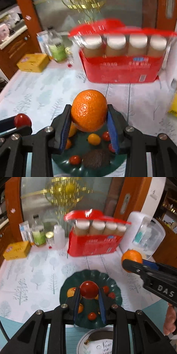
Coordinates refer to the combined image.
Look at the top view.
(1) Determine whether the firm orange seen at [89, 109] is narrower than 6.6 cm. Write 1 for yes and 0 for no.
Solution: 1
